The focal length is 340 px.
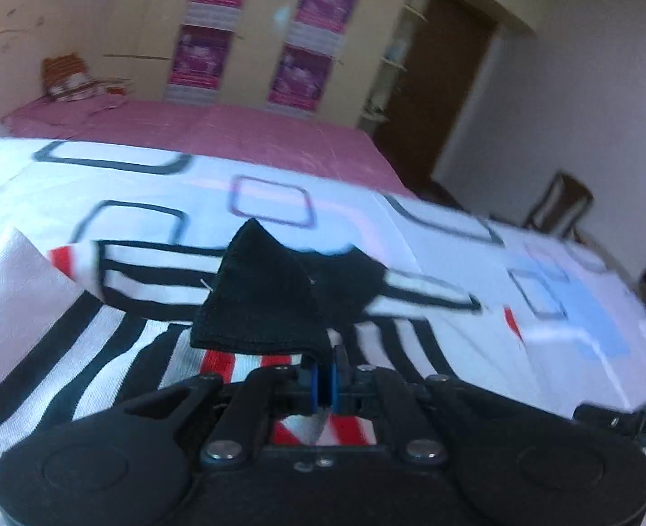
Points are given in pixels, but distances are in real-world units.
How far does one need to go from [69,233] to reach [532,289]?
0.563 m

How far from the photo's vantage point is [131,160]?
0.361 metres

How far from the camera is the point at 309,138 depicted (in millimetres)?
1430

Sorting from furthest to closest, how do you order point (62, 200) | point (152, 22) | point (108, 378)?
point (152, 22), point (62, 200), point (108, 378)

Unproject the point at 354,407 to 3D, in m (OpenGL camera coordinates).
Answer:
(0.010, -0.045, -0.098)

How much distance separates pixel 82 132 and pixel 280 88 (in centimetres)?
141.3

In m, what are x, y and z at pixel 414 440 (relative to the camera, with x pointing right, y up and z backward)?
(0.019, -0.036, -0.060)

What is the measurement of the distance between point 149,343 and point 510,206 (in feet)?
8.797

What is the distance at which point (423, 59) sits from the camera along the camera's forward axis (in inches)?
93.26

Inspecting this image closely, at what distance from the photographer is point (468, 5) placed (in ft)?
6.775

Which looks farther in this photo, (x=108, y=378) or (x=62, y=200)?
(x=62, y=200)

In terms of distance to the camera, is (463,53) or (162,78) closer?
(162,78)

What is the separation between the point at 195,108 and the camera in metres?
1.437

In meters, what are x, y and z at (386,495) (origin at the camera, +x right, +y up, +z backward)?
(0.011, -0.040, -0.047)

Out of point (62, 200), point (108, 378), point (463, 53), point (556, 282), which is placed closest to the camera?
point (108, 378)

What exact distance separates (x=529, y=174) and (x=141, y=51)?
2860mm

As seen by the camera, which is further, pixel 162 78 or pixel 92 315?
pixel 162 78

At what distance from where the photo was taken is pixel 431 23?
2167mm

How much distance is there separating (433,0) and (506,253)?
2.690 metres

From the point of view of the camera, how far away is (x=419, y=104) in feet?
8.661

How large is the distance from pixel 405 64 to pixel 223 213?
2715 millimetres

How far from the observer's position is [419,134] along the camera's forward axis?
9.241 ft

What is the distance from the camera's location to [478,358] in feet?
0.823
